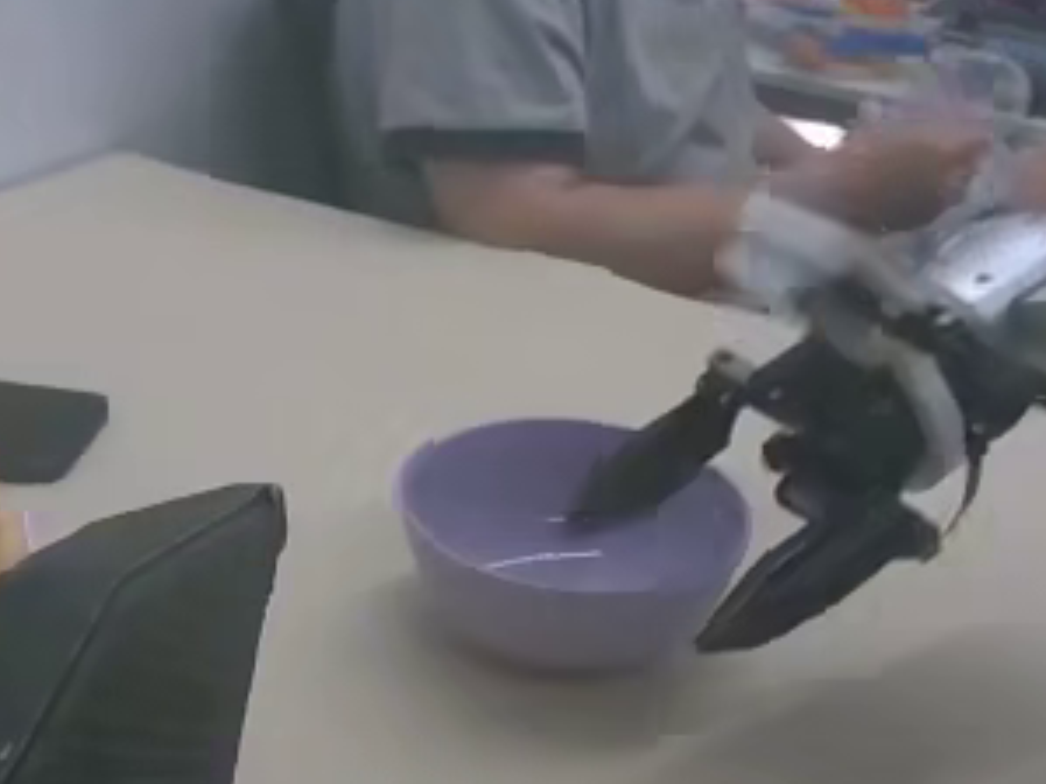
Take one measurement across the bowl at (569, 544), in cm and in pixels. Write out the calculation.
Real size ≈ 12.0 cm
Edges: (407, 544), (750, 544)
Size in the image = 750 - 407 = 343 px
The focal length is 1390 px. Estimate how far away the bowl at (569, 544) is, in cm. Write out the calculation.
Distance from the camera = focal length · real size / size in the image = 1390 · 12.0 / 343 = 48.6 cm
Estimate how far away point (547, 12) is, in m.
0.928
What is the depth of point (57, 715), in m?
0.066
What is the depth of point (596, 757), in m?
0.464
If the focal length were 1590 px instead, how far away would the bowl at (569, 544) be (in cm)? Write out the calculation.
Distance from the camera = focal length · real size / size in the image = 1590 · 12.0 / 343 = 55.6 cm
